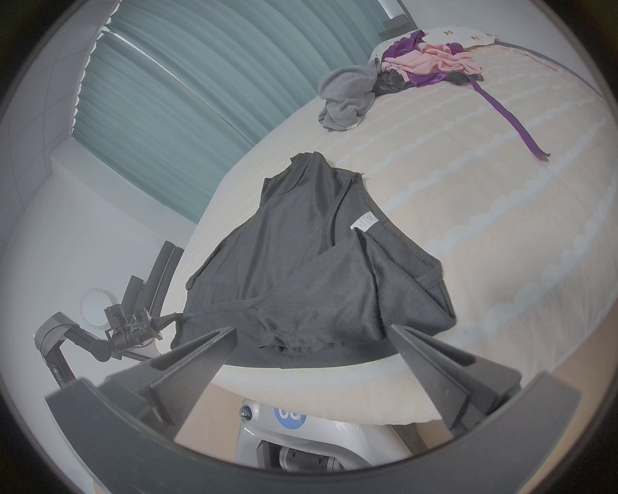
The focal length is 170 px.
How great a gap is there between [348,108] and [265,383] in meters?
0.512

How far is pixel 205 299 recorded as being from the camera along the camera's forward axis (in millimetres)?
359

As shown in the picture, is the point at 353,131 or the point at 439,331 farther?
the point at 353,131

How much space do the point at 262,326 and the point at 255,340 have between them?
23 millimetres

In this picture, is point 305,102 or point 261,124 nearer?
point 305,102

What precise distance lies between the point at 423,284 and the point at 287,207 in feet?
0.826

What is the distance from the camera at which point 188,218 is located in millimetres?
2384

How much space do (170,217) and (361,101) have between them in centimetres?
294.3

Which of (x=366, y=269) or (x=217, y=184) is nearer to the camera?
(x=366, y=269)

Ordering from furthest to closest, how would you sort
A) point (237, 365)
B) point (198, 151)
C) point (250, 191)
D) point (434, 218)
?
point (198, 151) > point (250, 191) > point (237, 365) > point (434, 218)

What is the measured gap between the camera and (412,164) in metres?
0.186

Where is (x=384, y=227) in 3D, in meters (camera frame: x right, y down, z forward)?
(0.084, -0.022, 0.173)

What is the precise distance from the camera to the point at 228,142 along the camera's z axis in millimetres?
1469

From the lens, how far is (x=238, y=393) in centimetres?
18.4

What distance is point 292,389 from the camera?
0.475 ft

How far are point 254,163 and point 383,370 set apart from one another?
923 mm

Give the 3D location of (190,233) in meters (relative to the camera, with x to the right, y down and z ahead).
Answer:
(-1.931, -0.230, 2.375)

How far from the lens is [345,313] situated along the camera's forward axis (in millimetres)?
146

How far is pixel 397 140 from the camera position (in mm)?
222

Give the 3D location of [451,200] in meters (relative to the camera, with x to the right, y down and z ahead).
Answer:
(0.146, -0.047, 0.135)

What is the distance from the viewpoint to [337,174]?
10.32 inches

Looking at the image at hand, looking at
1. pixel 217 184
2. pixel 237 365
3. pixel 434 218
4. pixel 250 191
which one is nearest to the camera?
pixel 434 218

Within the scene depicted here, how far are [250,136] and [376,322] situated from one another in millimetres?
1872
